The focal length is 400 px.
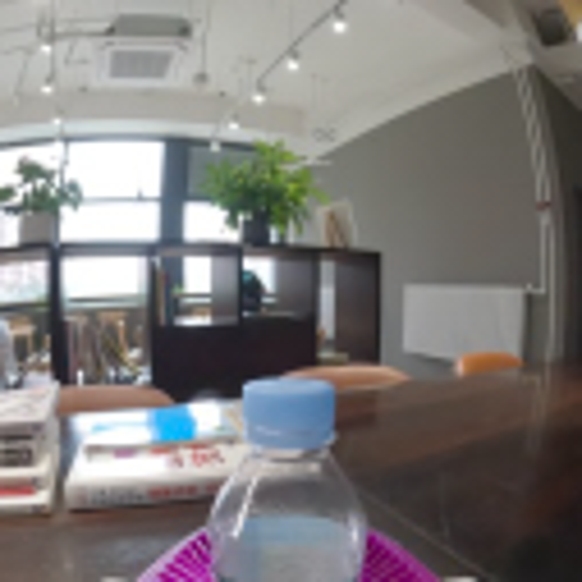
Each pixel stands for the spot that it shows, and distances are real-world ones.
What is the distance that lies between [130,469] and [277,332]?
4.464 feet

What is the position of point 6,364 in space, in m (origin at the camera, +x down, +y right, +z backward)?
(0.249, -1.187, -1.348)

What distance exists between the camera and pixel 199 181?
6.122 metres

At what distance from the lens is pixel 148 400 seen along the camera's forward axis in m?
0.734

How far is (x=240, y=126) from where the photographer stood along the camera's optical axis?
5859 millimetres

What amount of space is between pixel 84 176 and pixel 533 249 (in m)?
5.832

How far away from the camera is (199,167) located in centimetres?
615.8

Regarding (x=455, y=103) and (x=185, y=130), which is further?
(x=185, y=130)

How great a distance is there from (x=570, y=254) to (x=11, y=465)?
12.236ft

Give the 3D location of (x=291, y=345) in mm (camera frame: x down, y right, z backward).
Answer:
(239, 0, -1757)

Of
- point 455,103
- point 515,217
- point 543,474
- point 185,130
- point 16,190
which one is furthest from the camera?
point 185,130

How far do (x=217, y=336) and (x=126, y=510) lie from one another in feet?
4.123

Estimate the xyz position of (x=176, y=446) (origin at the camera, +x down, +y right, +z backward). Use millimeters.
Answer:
(179, -135, -431)

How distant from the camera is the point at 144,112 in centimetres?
534.2

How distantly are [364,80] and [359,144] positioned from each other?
961 millimetres

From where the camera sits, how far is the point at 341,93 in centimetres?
537.6

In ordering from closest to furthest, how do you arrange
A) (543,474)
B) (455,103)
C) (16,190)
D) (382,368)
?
(543,474), (382,368), (16,190), (455,103)

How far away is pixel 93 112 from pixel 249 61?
235.5 centimetres

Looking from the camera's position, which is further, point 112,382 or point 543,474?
point 112,382

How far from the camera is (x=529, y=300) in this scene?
2.920 meters

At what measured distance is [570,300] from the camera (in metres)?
2.775

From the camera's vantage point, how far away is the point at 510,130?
3.100m

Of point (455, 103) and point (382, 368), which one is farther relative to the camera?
point (455, 103)
